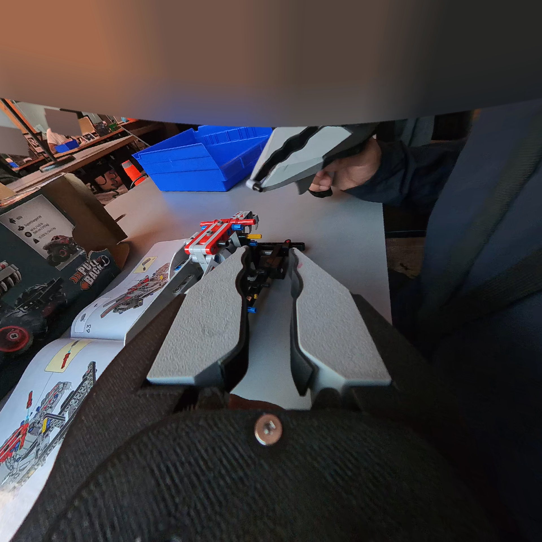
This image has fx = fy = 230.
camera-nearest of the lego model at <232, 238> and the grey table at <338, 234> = lego model
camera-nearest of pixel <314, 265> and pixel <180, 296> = pixel <180, 296>
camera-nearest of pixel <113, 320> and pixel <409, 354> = pixel <409, 354>
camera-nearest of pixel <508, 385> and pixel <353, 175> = pixel <508, 385>
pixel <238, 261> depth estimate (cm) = 12
